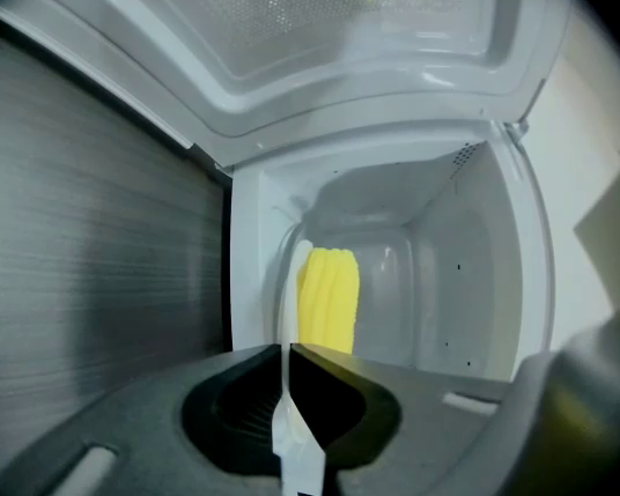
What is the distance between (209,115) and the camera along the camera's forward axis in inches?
3.31

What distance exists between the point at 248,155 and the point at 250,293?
0.11 meters

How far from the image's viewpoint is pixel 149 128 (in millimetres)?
75

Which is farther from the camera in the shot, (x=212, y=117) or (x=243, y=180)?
(x=243, y=180)

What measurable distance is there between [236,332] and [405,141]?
0.650 ft

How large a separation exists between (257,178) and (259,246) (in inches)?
2.23

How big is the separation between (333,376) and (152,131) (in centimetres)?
17.8

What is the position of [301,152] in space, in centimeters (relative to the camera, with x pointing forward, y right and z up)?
(12.8, -0.5, 7.5)

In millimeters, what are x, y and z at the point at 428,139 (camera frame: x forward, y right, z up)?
(110, 89, 81)

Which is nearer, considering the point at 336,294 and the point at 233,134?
the point at 233,134

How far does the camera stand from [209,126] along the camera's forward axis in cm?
9.1

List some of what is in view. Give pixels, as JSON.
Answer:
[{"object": "plate", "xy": [299, 472]}, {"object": "microwave", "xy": [472, 271]}, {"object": "corn", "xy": [330, 298]}]

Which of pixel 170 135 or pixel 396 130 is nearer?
pixel 170 135

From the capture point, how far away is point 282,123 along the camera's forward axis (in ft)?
0.34

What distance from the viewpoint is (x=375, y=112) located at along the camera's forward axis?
0.318 feet

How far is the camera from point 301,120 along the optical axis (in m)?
0.10

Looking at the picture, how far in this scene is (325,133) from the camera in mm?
113

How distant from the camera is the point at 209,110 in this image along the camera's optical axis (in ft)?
0.27
